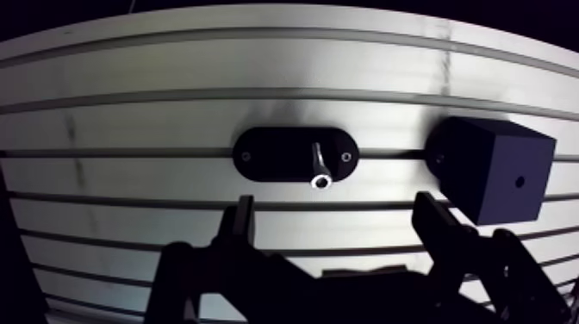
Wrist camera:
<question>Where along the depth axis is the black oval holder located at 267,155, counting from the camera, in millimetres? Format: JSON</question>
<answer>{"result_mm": 261}</answer>
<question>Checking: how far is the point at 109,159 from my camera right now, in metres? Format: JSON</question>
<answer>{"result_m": 0.282}</answer>
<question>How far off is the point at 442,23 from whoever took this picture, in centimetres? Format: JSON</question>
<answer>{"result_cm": 24.1}</answer>
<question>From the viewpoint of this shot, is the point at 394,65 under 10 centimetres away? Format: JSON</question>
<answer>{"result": false}</answer>
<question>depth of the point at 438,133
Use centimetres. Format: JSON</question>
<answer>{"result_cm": 27.2}</answer>
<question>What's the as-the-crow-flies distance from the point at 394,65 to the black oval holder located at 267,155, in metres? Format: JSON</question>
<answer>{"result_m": 0.129}</answer>
